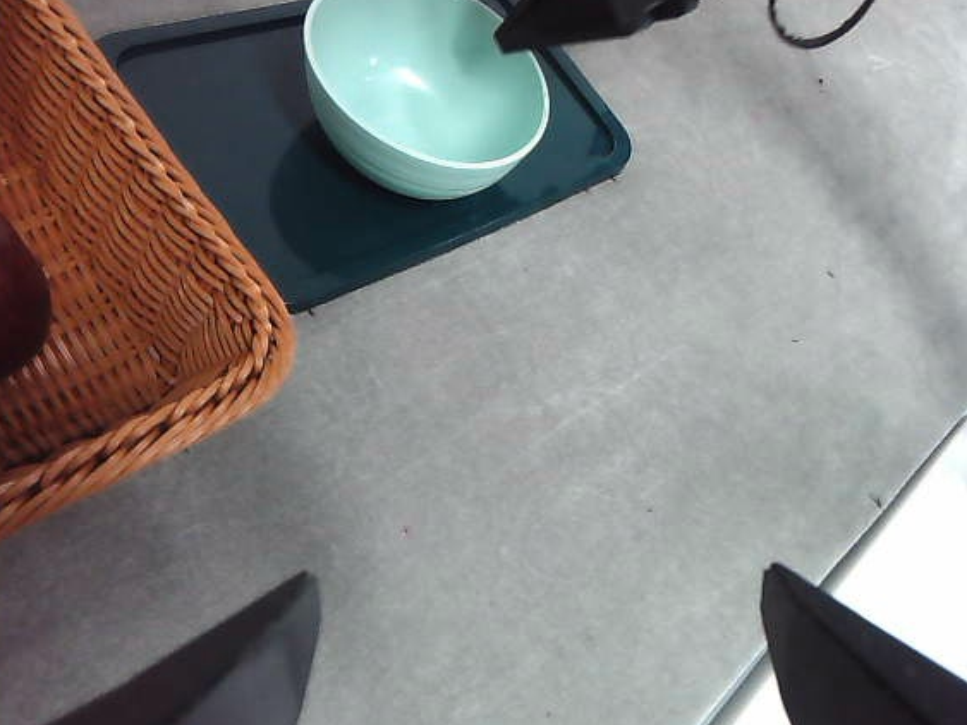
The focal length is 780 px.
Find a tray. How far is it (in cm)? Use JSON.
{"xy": [218, 79], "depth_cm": 39.1}
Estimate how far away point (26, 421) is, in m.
0.28
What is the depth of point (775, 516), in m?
0.42
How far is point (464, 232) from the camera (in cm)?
41.3
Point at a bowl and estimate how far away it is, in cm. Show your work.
Location: (421, 102)
Opposite edges: (310, 94), (547, 94)
Apparent size = 547 - 310 = 237 px
Physical size ≈ 12.0 cm
Distance from the camera = focal length * physical size / apparent size = 780 * 12.0 / 237 = 39.5 cm
